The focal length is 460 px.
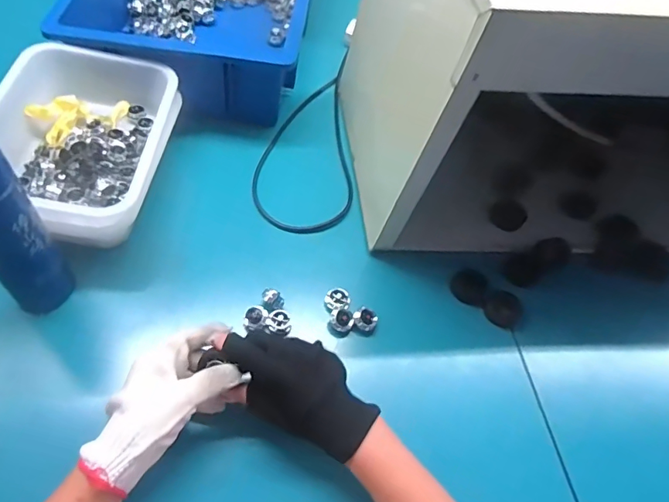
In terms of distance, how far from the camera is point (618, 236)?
2.056 feet

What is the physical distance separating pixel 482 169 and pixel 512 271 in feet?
0.449

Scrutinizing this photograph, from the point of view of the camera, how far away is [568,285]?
58.5 cm

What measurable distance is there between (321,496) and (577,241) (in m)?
0.420

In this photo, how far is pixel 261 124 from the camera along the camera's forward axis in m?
0.651

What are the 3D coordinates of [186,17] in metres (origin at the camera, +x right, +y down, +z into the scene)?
(-0.248, -0.382, 0.763)

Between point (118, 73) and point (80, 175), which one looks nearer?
point (80, 175)

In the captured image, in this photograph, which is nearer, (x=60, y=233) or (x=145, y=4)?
(x=60, y=233)

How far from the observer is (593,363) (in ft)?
1.835

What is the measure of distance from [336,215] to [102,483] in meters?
0.387

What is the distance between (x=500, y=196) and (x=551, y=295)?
133 mm

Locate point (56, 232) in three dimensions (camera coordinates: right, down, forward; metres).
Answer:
(-0.283, -0.020, 0.434)

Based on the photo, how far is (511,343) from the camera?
0.527m

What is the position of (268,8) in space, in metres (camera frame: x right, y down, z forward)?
(-0.117, -0.408, 0.808)

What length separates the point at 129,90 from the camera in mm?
614

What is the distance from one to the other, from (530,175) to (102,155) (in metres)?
0.531

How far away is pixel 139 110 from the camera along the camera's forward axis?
23.06 inches

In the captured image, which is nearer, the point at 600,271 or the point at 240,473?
the point at 240,473

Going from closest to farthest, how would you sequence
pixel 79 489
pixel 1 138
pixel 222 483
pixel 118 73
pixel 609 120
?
pixel 79 489 → pixel 222 483 → pixel 1 138 → pixel 118 73 → pixel 609 120

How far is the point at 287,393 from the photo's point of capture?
14.87 inches

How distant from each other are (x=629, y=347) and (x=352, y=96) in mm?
450

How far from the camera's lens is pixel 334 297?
0.504 meters

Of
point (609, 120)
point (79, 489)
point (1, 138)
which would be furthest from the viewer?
point (609, 120)
